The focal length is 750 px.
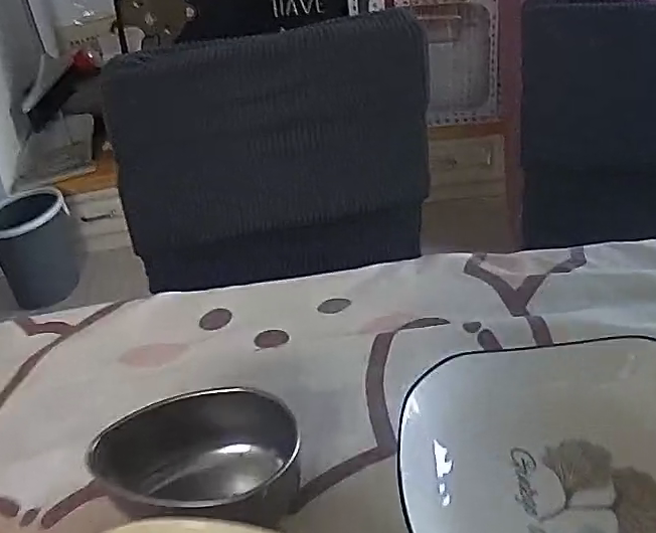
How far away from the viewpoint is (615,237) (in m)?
1.093

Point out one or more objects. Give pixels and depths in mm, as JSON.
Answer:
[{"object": "square white plate", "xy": [589, 477], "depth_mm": 391}, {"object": "round steel bowl", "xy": [196, 457], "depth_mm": 419}]

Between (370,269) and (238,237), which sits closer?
(370,269)

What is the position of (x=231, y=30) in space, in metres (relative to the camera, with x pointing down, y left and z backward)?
(-0.649, 0.271, -1.988)

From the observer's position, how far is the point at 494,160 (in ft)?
7.023

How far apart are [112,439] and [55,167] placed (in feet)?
6.402

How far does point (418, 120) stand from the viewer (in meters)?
0.924

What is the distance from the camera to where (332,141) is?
0.916 metres

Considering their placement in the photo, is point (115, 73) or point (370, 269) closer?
point (370, 269)

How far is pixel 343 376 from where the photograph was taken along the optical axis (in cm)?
48.7

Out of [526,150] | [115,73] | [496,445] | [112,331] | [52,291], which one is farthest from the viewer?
[52,291]

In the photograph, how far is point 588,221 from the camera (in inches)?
42.42

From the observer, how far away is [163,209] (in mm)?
916

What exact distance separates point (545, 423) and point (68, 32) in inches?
91.25

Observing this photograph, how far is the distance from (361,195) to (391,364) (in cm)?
49.8

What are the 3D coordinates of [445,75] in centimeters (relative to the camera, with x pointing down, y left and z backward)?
(-53.0, -31.0, -201.2)

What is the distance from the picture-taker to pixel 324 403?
46.7cm

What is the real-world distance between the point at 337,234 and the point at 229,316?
441mm
